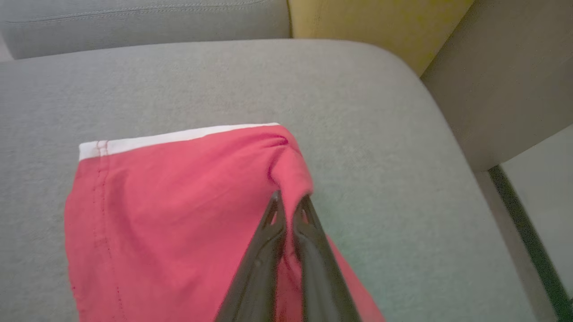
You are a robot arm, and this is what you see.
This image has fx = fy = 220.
Q: How much distance separates the camera from point (335, 95)? Tell me briefly.
A: Maybe 0.260 m.
Q: For my depth test, please say which of point (66, 81) and point (49, 210) is the farther object. Answer in a sentence.
A: That would be point (66, 81).
Q: Is point (312, 159) further away from the camera than point (376, 246)? (yes/no)
A: Yes
Q: closer to camera: point (378, 168) or point (393, 65)? Answer in a sentence.
A: Point (378, 168) is nearer the lens.
